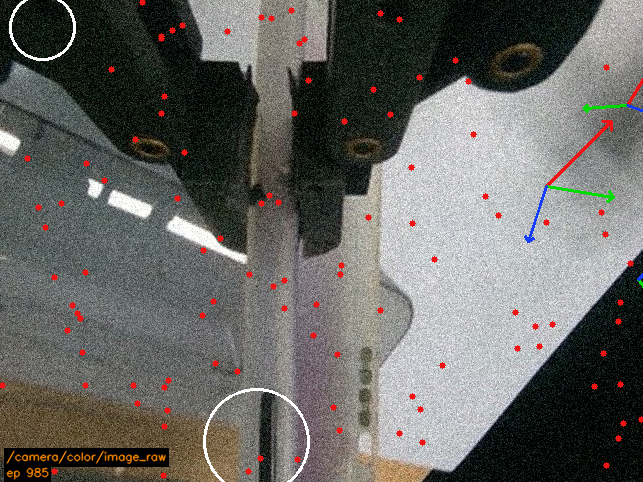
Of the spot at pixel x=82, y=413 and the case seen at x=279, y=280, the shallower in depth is the case seen at x=279, y=280.
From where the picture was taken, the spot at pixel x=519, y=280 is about 0.41 m away.
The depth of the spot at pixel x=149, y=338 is 0.31 m.
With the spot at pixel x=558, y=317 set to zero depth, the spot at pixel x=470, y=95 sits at -0.15 m.
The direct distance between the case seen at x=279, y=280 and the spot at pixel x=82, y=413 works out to 0.33 m.
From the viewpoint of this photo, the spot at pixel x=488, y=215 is 0.37 m away.
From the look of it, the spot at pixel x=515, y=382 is 0.48 m from the camera.
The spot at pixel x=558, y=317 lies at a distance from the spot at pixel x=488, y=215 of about 0.17 m.
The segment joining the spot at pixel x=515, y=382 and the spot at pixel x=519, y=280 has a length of 0.14 m.
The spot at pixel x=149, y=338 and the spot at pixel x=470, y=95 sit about 0.28 m from each other.
